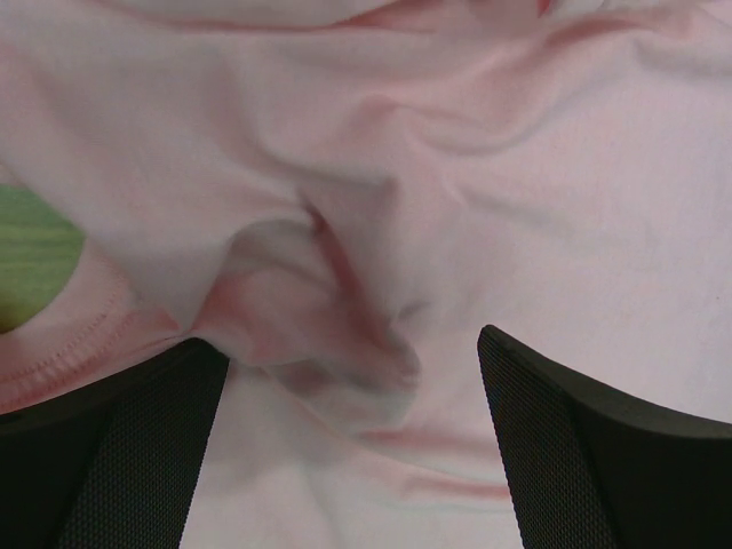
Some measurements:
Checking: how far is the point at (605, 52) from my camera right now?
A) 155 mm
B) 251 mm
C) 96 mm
A)
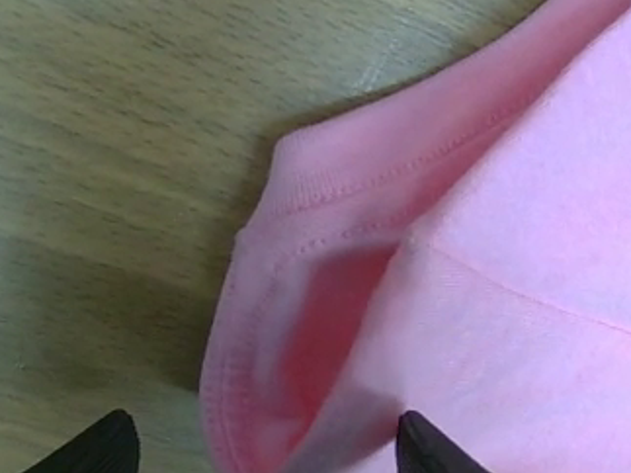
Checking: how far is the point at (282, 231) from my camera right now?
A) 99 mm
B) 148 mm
B)
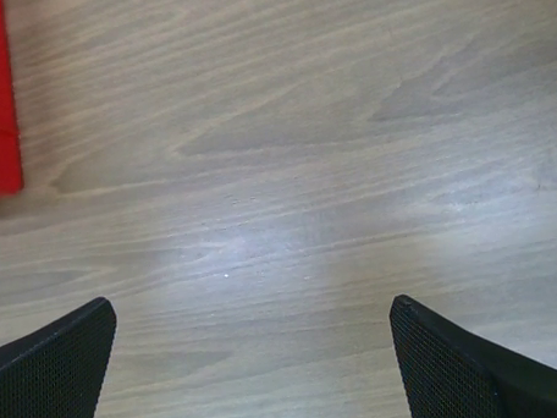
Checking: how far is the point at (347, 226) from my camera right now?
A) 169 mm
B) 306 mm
B)
